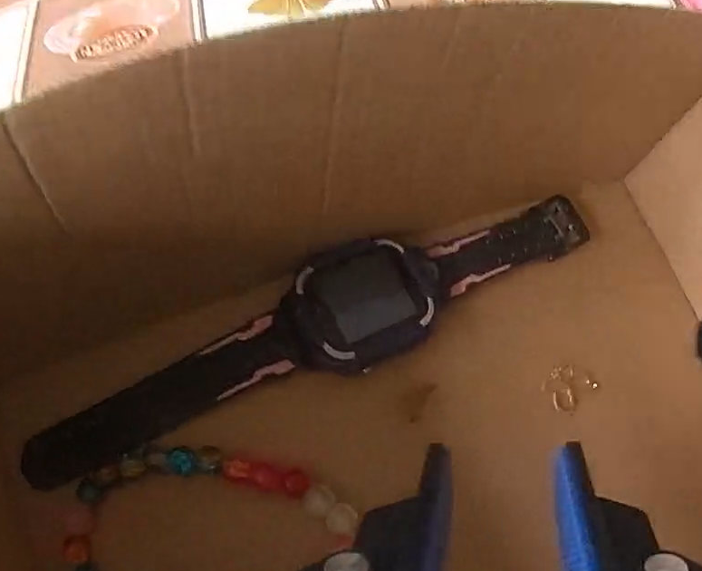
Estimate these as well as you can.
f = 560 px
1. Estimate depth: the black-and-pink wristwatch seen at (360, 313).
approximately 18.7 cm
2. Check if the surface at (678, 130) is closer to camera than the brown cardboard box seen at (315, 101).
no
3. For the log: distance between the brown cardboard box seen at (315, 101) and the surface at (263, 521)?
approximately 12.6 cm
